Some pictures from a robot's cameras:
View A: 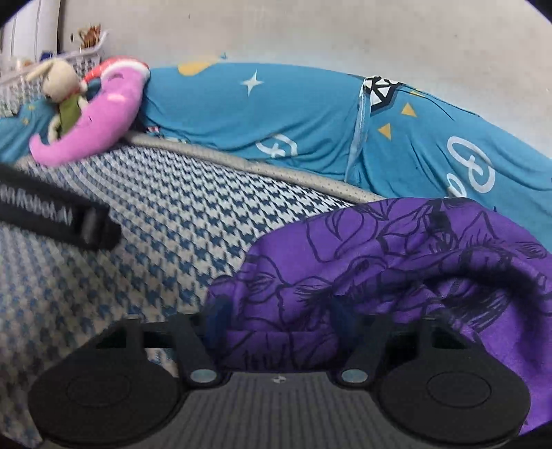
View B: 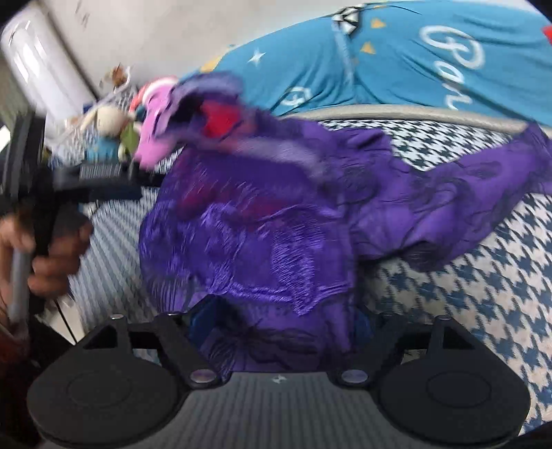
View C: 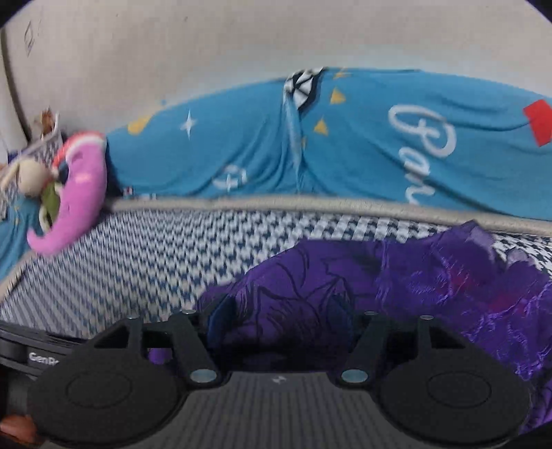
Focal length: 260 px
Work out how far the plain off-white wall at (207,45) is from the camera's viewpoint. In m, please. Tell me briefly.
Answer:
Around 0.363 metres.
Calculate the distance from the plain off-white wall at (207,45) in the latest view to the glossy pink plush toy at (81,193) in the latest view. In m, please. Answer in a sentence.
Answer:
That's roughly 0.393 metres.
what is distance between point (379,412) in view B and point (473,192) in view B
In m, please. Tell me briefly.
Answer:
Roughly 0.172 metres in a straight line.
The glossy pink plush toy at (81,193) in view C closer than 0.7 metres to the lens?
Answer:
Yes
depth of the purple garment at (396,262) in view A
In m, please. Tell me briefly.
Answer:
Depth: 0.145 metres.
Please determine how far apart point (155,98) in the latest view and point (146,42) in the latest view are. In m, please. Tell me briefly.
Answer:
Roughly 0.144 metres in a straight line.
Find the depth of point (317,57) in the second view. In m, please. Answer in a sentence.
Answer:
I'd say 0.337 metres.
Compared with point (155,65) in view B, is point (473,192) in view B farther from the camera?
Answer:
No
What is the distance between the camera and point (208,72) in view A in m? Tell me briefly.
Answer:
0.409 metres from the camera.
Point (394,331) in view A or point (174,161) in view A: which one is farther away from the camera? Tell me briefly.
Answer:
Point (174,161) in view A, by depth.
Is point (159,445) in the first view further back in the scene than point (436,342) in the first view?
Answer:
No
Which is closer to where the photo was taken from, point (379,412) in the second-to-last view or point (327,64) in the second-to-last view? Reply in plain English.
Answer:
Point (379,412) in the second-to-last view, by the look of it.
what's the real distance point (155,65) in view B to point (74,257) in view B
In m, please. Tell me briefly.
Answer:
Around 0.891 metres.
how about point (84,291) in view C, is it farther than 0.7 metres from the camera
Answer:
No
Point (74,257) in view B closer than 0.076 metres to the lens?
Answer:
No
